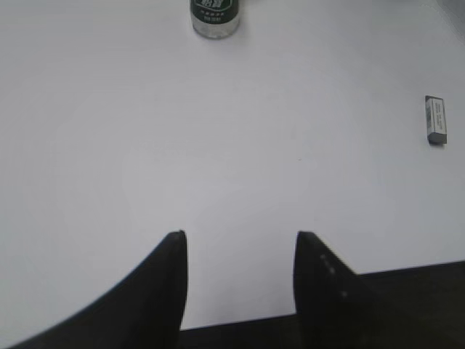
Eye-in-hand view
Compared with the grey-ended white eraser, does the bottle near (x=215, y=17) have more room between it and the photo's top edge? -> no
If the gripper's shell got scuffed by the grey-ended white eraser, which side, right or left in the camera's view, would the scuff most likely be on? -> right
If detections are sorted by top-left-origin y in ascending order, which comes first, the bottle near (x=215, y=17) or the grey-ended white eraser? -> the bottle
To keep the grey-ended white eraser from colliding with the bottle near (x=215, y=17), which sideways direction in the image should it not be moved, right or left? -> left
